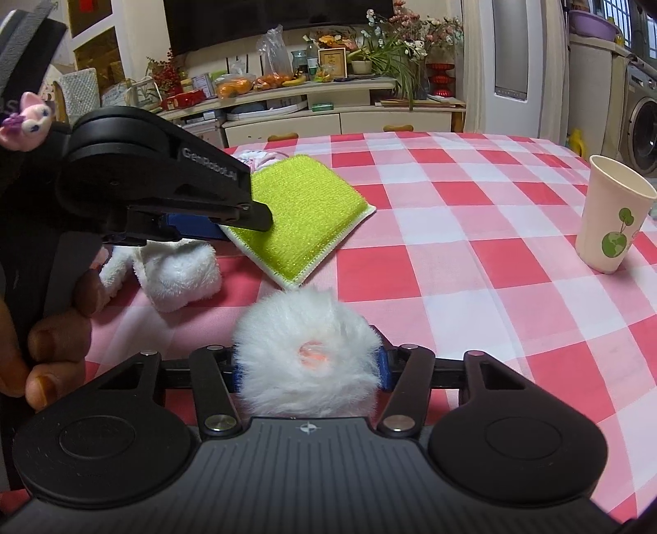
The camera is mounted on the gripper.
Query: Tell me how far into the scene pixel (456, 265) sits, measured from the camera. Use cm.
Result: 18.1 centimetres.
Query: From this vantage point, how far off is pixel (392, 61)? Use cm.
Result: 111.3 centimetres.
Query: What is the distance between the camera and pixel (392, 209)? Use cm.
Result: 24.1 centimetres.
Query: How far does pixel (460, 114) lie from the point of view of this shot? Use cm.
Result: 113.8 centimetres.
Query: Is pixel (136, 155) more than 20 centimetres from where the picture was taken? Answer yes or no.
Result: No.
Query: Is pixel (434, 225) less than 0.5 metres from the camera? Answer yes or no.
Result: Yes.
